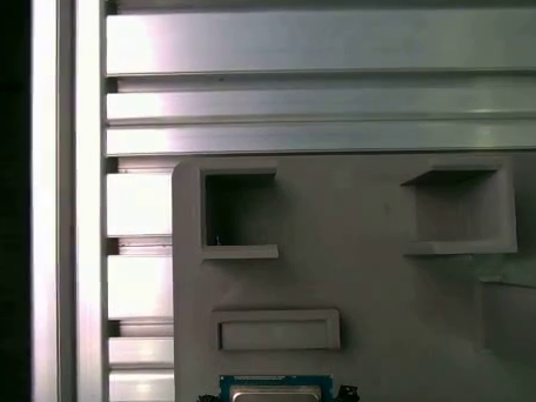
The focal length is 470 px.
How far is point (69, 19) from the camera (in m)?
0.235
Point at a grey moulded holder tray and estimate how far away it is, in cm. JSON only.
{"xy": [464, 199], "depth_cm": 21.1}
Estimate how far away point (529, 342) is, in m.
0.181
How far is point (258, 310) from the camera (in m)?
0.211
